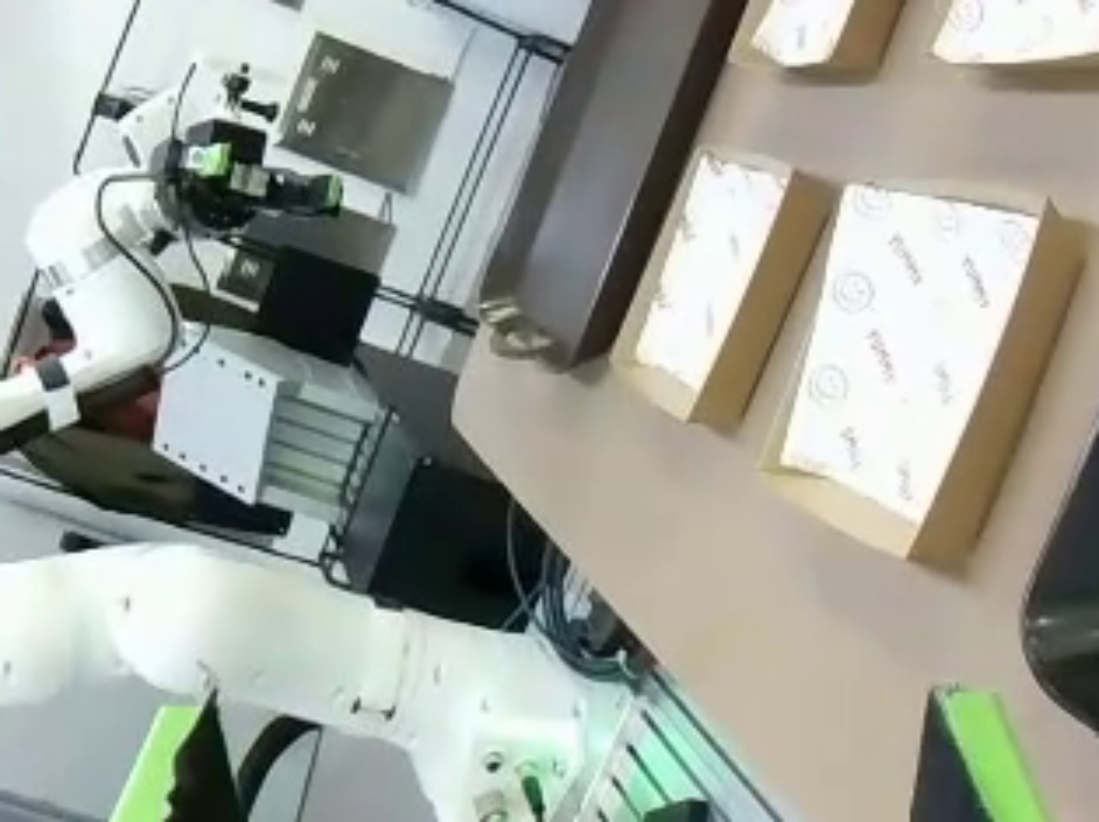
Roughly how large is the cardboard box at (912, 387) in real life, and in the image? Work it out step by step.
True span ≈ 14.5 cm
Edges: (867, 540), (970, 198)
Span in the image = √((970 − 867)² + (540 − 198)²) = 357 px
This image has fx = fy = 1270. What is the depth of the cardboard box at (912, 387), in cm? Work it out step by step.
Distance = focal length × true span ÷ span in the image = 1270 × 14.5 ÷ 357 = 51.6 cm
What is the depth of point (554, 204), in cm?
106.2
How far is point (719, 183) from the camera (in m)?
0.727
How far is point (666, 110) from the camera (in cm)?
89.0
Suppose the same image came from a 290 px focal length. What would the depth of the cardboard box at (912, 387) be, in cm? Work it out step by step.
Distance = focal length × true span ÷ span in the image = 290 × 14.5 ÷ 357 = 11.8 cm
